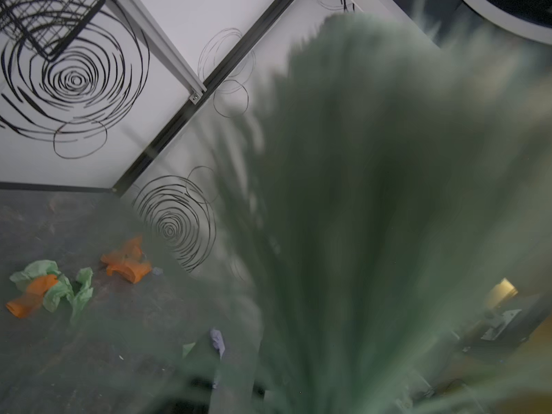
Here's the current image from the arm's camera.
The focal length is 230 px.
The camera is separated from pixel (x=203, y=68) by 70.0 centimetres.
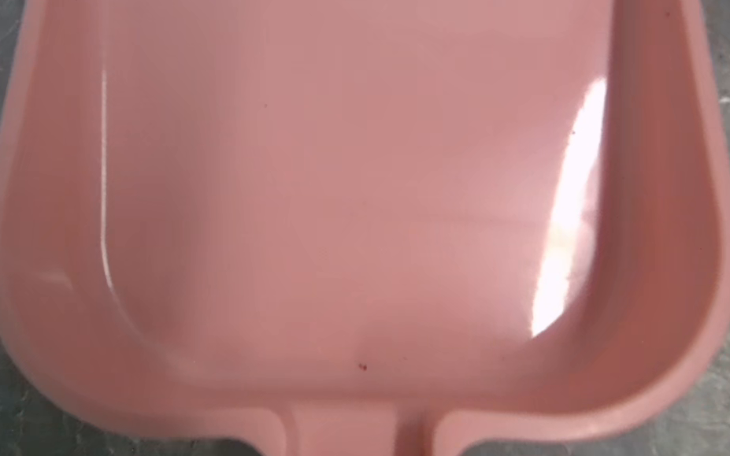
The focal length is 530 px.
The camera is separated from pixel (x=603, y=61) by 12.8 centimetres.
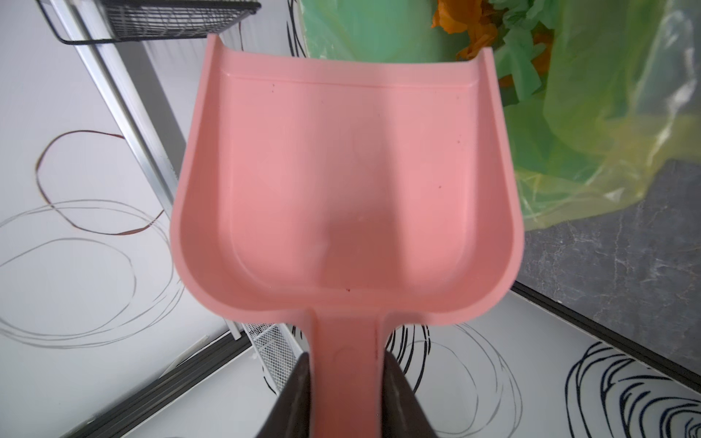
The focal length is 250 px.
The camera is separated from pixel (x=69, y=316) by 30.7 centimetres.
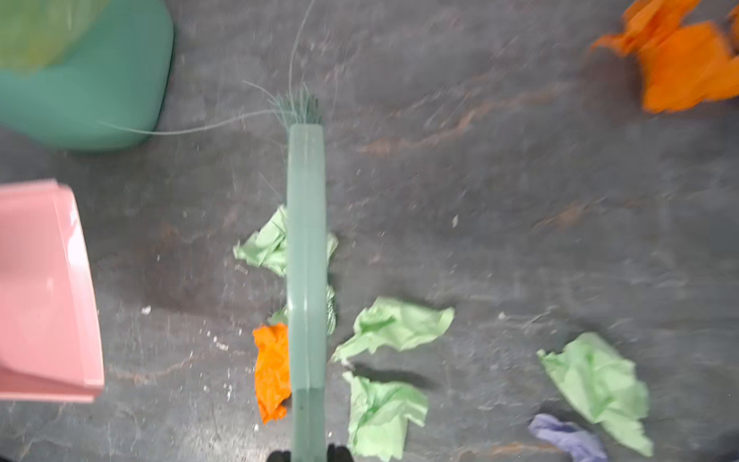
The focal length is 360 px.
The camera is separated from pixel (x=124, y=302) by 34.5 centimetres.
